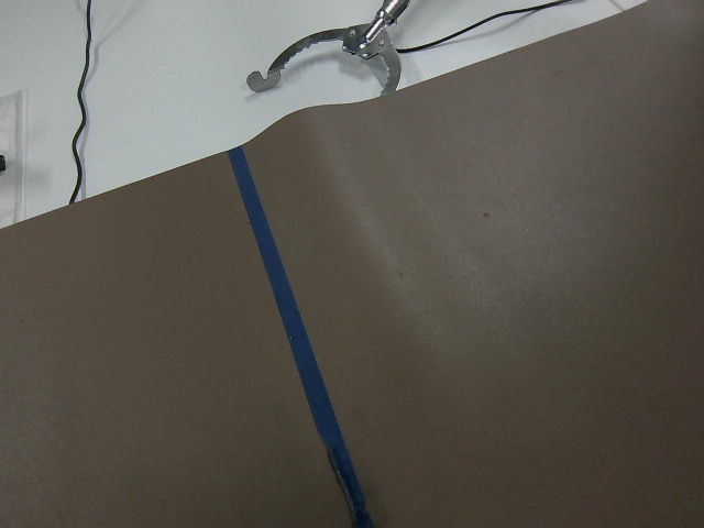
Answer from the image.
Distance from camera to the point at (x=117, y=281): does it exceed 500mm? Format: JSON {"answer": false}
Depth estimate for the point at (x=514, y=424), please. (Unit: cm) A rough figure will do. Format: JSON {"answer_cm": 23}
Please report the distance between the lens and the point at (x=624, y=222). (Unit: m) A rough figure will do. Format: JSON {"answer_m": 0.28}
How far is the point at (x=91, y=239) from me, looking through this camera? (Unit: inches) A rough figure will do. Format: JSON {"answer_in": 12}
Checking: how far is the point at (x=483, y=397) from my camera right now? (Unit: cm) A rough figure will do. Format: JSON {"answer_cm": 24}
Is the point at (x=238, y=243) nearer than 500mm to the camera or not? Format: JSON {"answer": true}
